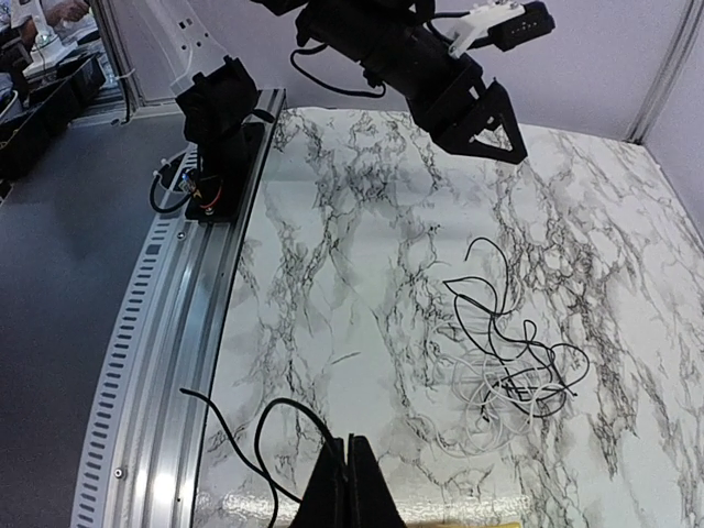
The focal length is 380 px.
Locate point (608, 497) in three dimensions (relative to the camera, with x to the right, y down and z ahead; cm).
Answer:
(25.0, 22.3, 24.7)

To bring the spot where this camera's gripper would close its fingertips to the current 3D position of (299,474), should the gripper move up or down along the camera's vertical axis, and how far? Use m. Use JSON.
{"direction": "down", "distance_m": 0.125}

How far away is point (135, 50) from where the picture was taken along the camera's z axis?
0.537 metres

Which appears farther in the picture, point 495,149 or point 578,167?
point 578,167

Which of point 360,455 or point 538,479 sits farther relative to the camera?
point 538,479

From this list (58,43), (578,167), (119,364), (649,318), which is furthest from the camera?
(58,43)

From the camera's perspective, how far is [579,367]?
32.8cm

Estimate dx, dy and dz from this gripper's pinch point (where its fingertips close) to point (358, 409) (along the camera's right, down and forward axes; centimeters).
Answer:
(1.2, 7.8, 22.0)

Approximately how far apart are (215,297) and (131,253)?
0.455 ft

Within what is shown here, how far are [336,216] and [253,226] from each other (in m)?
0.098

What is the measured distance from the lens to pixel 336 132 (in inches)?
21.46

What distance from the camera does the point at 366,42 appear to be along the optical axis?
240mm

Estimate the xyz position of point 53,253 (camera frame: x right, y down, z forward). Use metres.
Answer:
(-0.399, -0.010, 0.417)

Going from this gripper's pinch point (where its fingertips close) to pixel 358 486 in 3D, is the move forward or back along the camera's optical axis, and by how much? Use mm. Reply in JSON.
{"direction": "back", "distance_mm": 25}

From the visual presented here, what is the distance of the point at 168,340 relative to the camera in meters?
0.351

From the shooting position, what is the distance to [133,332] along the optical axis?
0.354m

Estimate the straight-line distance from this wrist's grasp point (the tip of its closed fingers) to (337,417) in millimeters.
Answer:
232

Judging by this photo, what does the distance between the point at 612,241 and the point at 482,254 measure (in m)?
0.207

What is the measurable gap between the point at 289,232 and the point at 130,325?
0.208 metres

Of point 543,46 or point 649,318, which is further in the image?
point 543,46

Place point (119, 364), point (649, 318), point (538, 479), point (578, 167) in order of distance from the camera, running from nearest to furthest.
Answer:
point (538, 479)
point (119, 364)
point (649, 318)
point (578, 167)

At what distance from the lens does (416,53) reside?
0.804 ft

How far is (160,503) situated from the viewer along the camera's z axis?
25.7 cm

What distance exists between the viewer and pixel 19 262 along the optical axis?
40.8cm

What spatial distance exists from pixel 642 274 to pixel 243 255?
0.508m

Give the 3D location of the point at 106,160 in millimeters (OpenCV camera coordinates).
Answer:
(-392, -167, 528)

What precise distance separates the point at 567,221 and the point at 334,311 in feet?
1.084
